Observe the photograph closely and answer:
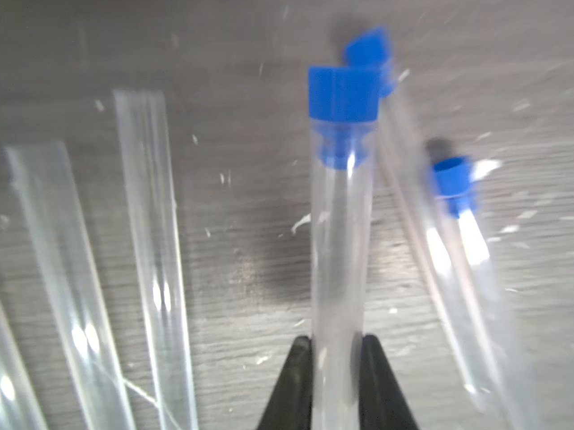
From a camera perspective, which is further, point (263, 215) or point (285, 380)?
point (263, 215)

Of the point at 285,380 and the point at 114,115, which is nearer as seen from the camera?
the point at 285,380

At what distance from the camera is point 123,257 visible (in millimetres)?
135

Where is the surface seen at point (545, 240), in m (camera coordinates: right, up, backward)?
(0.116, -0.011, -0.121)

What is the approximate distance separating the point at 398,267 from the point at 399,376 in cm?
5.1

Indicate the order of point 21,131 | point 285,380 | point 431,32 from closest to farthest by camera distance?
1. point 285,380
2. point 431,32
3. point 21,131

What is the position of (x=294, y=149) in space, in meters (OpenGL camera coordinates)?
(0.004, 0.025, -0.119)

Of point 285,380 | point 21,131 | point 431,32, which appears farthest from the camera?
point 21,131

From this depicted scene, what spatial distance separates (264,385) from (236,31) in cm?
14.2

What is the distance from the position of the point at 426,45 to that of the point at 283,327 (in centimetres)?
12.6

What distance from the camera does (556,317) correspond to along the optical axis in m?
0.130

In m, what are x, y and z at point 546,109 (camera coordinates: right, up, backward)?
(0.108, 0.041, -0.108)

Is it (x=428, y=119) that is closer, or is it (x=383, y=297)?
(x=428, y=119)

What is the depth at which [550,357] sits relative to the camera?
13.5 centimetres

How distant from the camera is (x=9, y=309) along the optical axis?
0.472ft

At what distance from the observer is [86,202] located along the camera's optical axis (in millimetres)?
130

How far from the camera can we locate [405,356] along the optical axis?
139 mm

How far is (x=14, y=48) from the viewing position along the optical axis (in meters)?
0.117

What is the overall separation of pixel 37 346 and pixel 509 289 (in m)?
0.208

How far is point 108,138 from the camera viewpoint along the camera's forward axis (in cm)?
12.3

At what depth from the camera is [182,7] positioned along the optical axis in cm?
10.9

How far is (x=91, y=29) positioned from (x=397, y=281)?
0.151 metres

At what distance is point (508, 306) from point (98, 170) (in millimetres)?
184
